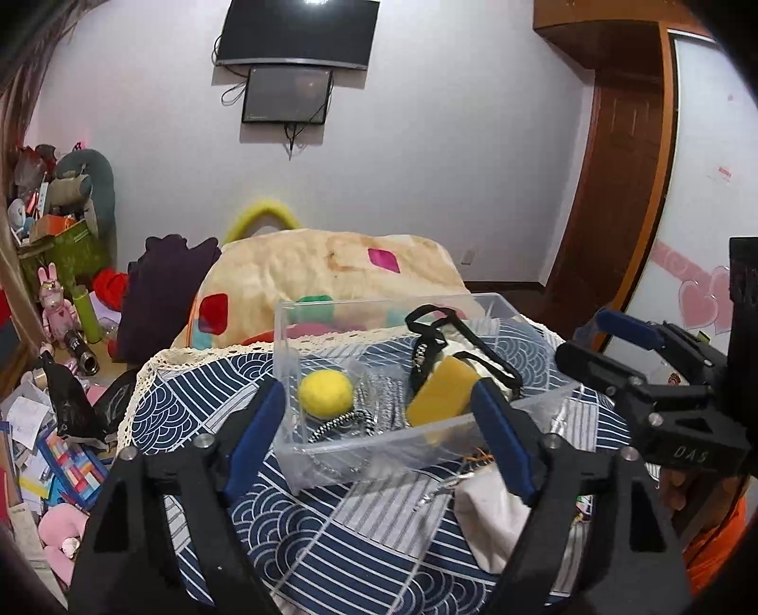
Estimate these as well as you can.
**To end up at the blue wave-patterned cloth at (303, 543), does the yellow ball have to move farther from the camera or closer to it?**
closer

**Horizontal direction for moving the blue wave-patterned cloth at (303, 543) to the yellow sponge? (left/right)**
right

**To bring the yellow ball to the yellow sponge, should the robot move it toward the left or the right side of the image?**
right

